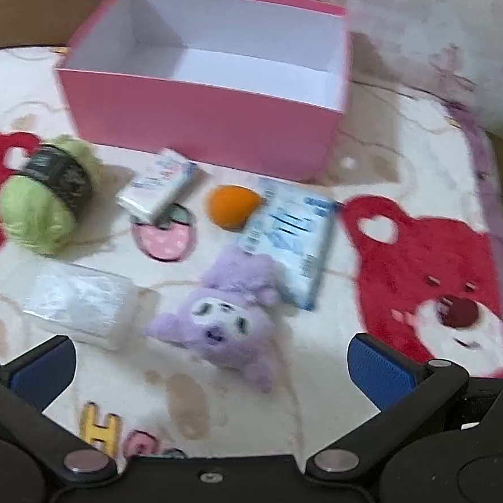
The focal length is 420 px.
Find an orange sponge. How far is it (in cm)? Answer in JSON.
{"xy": [232, 204], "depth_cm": 39.6}
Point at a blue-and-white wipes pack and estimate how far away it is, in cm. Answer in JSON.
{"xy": [289, 235], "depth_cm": 39.6}
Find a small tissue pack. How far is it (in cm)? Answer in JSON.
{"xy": [158, 188], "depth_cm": 42.5}
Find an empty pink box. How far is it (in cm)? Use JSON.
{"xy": [207, 117], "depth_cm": 39.2}
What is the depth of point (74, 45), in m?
0.407
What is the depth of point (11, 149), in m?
0.478
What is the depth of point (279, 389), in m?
0.336
